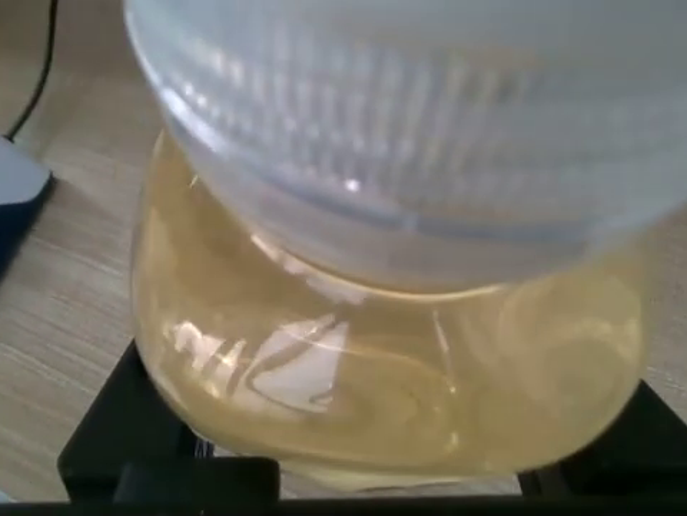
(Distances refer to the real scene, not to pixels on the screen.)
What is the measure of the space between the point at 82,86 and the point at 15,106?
5.4 cm

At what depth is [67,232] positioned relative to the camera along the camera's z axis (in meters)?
0.296

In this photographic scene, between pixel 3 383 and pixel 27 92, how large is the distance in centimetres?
22.9

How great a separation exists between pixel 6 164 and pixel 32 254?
60mm

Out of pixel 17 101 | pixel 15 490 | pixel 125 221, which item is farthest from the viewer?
pixel 17 101

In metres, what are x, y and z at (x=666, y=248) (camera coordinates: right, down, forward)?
(0.155, -0.005, 0.240)

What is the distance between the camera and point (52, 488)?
23.4 centimetres

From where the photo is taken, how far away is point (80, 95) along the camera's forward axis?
1.144 feet

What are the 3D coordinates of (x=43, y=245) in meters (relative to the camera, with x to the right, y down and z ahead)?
(-0.198, -0.008, 0.295)

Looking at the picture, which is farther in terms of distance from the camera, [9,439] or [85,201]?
[85,201]

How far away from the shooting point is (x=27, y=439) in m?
0.248

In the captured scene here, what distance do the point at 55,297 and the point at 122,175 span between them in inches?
3.59

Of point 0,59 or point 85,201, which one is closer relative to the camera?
point 85,201

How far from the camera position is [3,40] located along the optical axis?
37.3cm

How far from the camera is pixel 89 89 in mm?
351

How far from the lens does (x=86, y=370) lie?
258 mm

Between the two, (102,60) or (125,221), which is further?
(102,60)

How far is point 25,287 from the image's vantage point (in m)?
0.285

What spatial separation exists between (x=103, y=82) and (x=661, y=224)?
37.9 cm

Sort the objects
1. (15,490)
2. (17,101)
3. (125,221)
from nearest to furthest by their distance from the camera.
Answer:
(15,490)
(125,221)
(17,101)

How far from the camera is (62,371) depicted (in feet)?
0.853

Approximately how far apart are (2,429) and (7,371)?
0.033 m

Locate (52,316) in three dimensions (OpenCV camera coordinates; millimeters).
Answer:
(-180, 36, 275)
